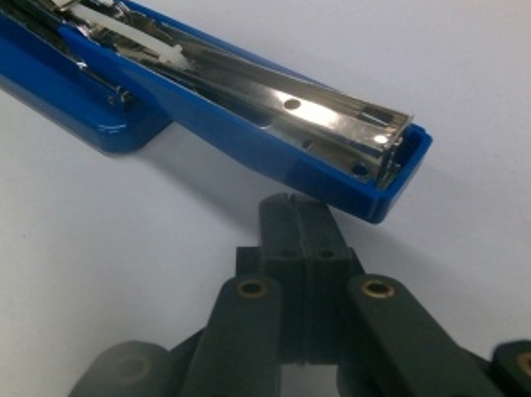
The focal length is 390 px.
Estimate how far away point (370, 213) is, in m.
0.09
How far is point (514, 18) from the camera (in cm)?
18.0
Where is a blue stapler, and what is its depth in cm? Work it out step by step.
Pixel: (111, 67)
Endpoints: (127, 151), (179, 24)
Size in pixels = √((179 − 127)² + (151 − 24)²) = 137 px
Real size ≈ 4.5 cm
Depth = focal length × real size / size in pixels = 390 × 4.5 / 137 = 12.8 cm
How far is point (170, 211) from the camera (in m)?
0.12
